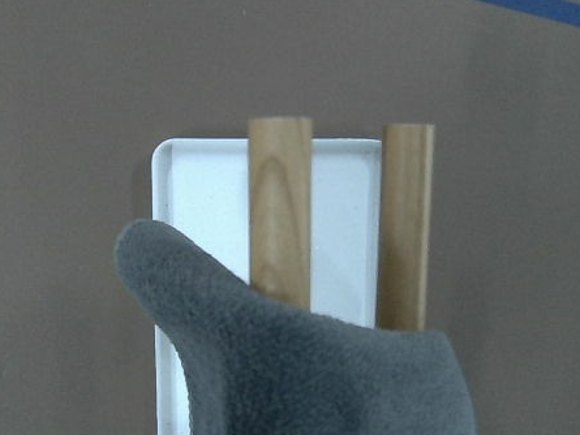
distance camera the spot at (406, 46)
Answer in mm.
~278 millimetres
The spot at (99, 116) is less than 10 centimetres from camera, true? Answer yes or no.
No
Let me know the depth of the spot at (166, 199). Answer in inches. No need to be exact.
~10 inches
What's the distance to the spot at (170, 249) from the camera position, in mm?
~165 millimetres
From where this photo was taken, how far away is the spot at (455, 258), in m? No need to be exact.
~0.29 metres
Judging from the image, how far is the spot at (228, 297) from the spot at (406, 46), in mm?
~179 millimetres
